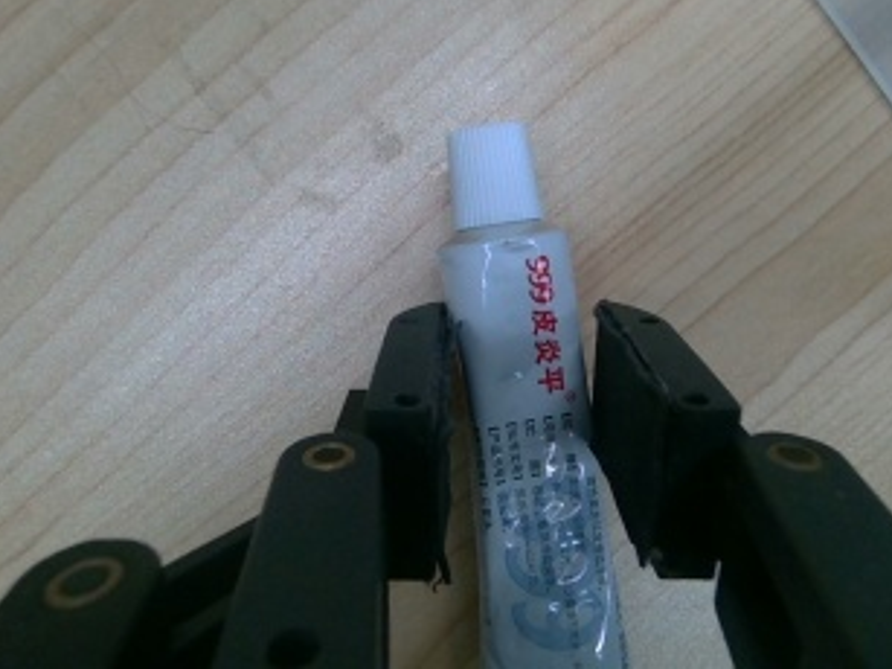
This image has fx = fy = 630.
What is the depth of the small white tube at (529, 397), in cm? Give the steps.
Real size: about 1.7 cm
Edge pixels: (470, 404), (586, 392)
Size in the image = sqrt((586 - 470)^2 + (404 - 392)^2) = 117 px
Depth = focal length * real size / size in the image = 630 * 1.7 / 117 = 9.2 cm
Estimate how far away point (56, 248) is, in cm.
11.6
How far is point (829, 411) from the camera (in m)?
0.124
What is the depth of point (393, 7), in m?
0.116
